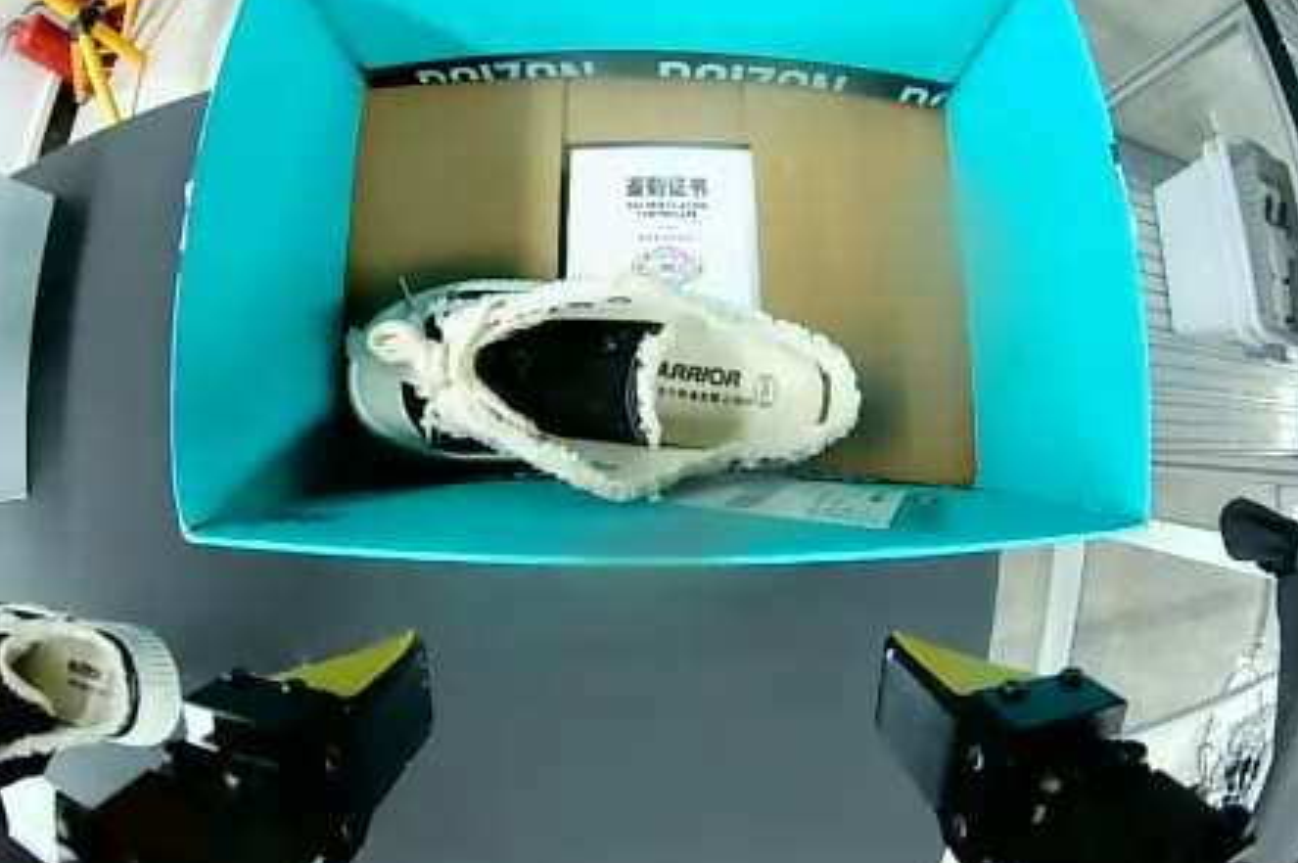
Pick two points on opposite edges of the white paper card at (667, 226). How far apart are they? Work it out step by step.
Real size ≈ 11.2 cm
Endpoints: (565, 226), (756, 226)
Size in the image = 756 − 565 = 191 px
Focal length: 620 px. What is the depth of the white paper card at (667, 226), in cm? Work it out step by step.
Distance from the camera = focal length × real size / size in the image = 620 × 11.2 / 191 = 36.4 cm
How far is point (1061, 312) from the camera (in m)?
0.25
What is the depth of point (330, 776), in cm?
6.8
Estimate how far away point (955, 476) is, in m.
0.34
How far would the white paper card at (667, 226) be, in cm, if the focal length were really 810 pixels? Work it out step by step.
Distance from the camera = focal length × real size / size in the image = 810 × 11.2 / 191 = 47.5 cm
